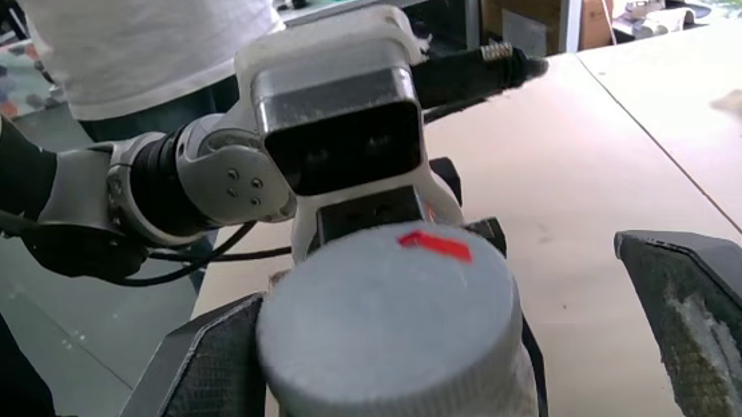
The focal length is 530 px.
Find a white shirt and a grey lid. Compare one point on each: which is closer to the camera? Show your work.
White shirt: pixel (141, 22), depth ≈ 83.2 cm
Grey lid: pixel (384, 336), depth ≈ 8.8 cm
Compare the depths: 8.8 < 83.2
Closer: grey lid
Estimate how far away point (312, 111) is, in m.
0.130
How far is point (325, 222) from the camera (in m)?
0.159
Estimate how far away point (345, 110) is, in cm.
12.8
